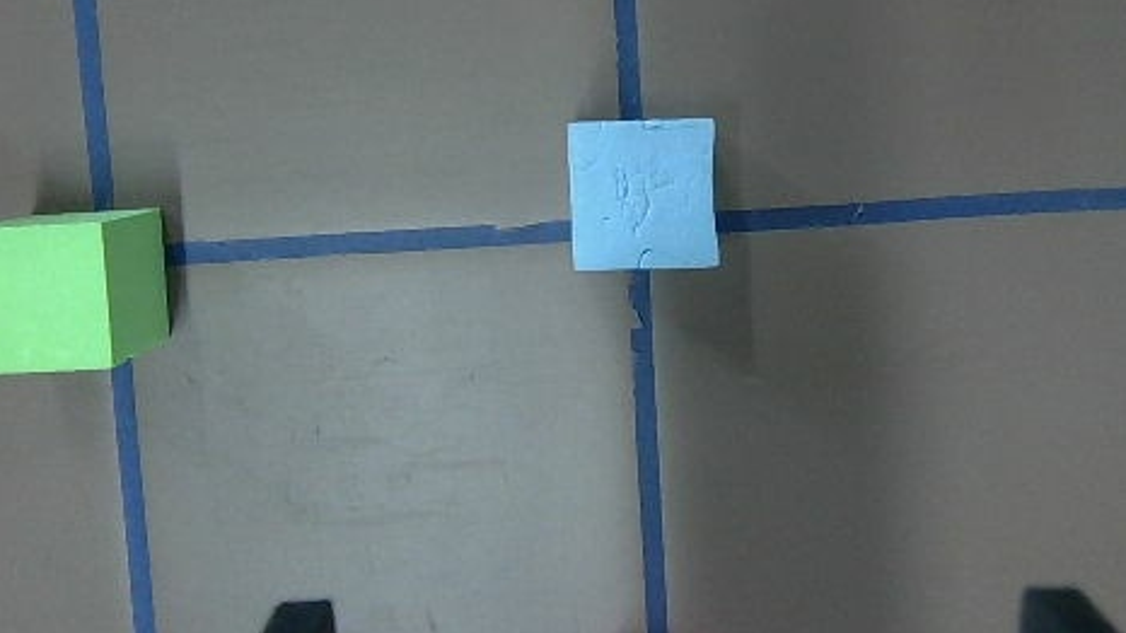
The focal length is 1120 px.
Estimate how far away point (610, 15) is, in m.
0.497
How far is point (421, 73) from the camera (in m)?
0.501
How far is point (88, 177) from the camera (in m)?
0.506
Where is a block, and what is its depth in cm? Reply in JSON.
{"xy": [59, 291], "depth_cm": 45.0}
